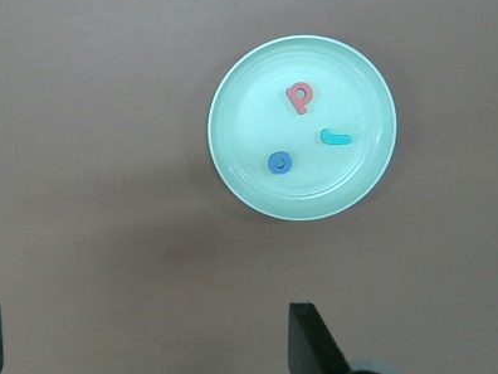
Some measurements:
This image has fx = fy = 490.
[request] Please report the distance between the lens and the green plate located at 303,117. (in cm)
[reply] Roughly 53.2 cm from the viewpoint.
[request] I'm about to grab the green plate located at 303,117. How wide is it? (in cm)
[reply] My estimate is 19.6 cm.
